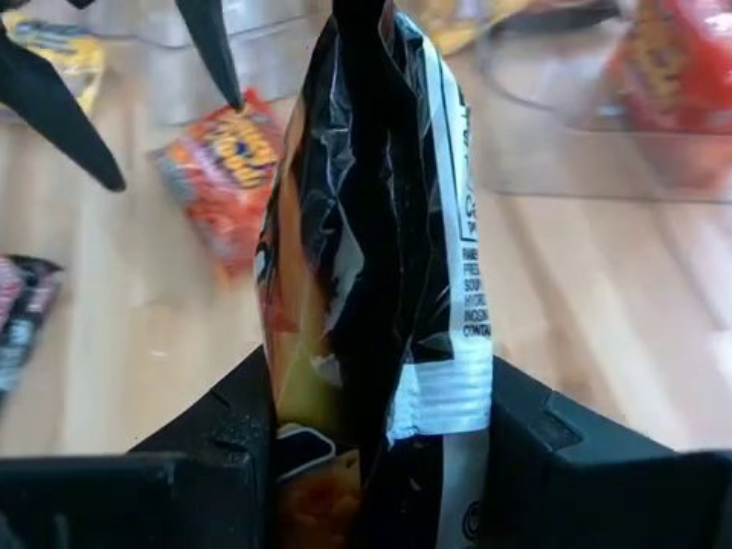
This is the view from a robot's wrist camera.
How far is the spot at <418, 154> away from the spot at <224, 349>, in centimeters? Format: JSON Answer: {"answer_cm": 29.9}
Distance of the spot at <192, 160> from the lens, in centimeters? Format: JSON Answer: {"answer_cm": 37.3}
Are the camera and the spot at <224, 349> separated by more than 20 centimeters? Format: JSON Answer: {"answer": true}
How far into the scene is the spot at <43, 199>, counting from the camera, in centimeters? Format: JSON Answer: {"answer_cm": 40.8}
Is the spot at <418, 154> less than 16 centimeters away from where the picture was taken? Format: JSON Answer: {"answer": true}
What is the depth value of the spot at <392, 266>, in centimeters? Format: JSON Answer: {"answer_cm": 7.8}
